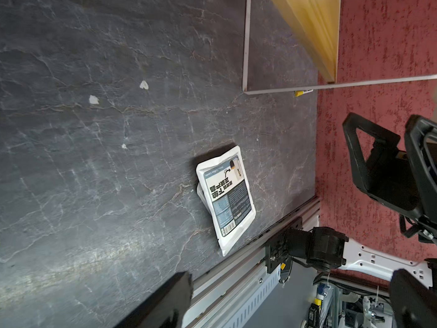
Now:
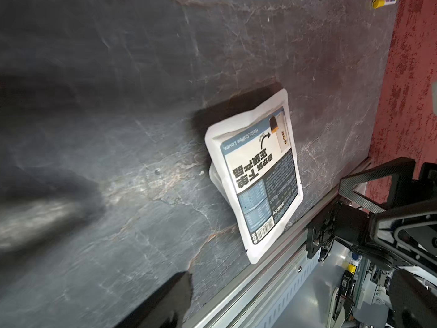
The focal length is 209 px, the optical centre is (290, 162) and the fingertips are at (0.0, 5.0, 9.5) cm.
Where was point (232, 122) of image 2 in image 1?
[209, 162]
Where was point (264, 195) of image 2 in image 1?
[228, 205]
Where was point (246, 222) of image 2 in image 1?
[217, 220]
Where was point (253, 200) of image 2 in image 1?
[221, 206]
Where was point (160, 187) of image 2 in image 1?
[172, 195]
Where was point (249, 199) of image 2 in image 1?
[219, 206]
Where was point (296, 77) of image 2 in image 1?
[245, 139]
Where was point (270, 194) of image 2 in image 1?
[232, 205]
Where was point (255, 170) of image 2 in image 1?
[222, 189]
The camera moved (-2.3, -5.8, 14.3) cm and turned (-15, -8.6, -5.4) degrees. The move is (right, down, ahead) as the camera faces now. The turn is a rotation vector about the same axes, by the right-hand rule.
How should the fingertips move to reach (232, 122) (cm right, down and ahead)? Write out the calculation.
Same point in image 1: (209, 162)
Lens distortion: small, but non-square pixels can throw off triangulation
Depth by eye ≈ 14.7 cm
Right of the camera = (x - centre x) * depth / focal length = (232 - 290) * 14.7 / 209 = -4.1 cm
Down from the camera = (y - centre y) * depth / focal length = (122 - 162) * 14.7 / 209 = -2.8 cm
From the fingertips = (right, down, depth) - fingertips = (-4.1, -2.8, 14.7) - (0.0, 5.0, 9.5) = (-4.1, -7.8, 5.2) cm
Between the fingers? no
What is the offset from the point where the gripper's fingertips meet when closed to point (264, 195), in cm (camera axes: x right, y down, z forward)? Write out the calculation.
Same point in image 1: (228, 205)
Lens distortion: small
With the camera's turn undone = (228, 205) rotated by (15, 8.6, 5.4) degrees = (261, 145)
Parallax in y = 145 - 195 = -50 px
Pixels from centre = 145 - 162 = -17 px
Depth = (focal length * move down - pixels from centre * move ahead) / parallax = (209 * (-5.8) - (-17) * 14.3) / (-50) = (-1212.2 - (-243.1)) / (-50) = -969.1 / (-50) = 19.4 cm
Right of the camera = (x - centre x) * depth / focal length = (264 - 290) * 19.4 / 209 = -2.4 cm
Down from the camera = (y - centre y) * depth / focal length = (195 - 162) * 19.4 / 209 = 3.1 cm
From the fingertips = (right, down, depth) - fingertips = (-2.4, 3.1, 19.4) - (0.0, 5.0, 9.5) = (-2.4, -1.9, 9.9) cm
Between the fingers? no
